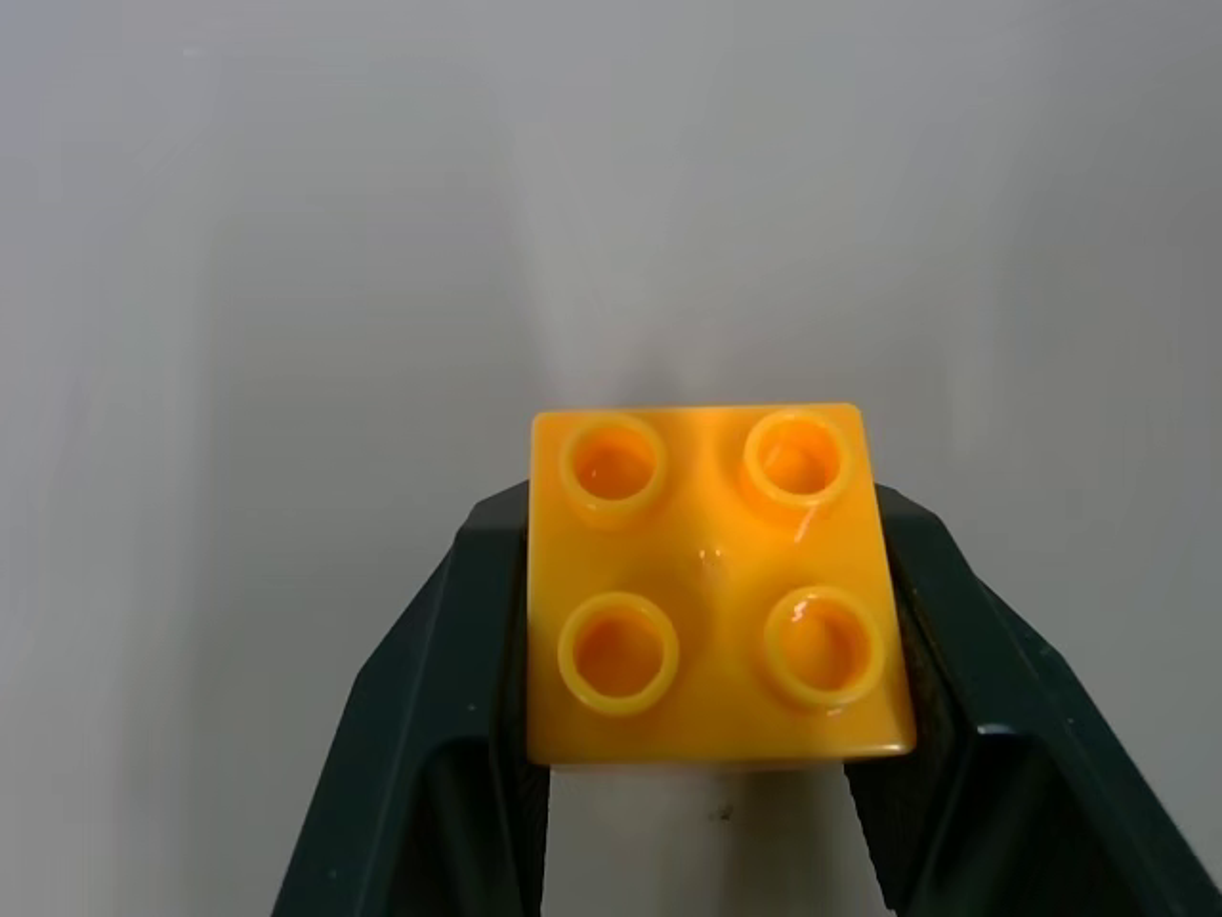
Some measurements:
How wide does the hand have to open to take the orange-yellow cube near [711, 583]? 3.4 cm
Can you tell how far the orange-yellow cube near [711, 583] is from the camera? 7.0 cm
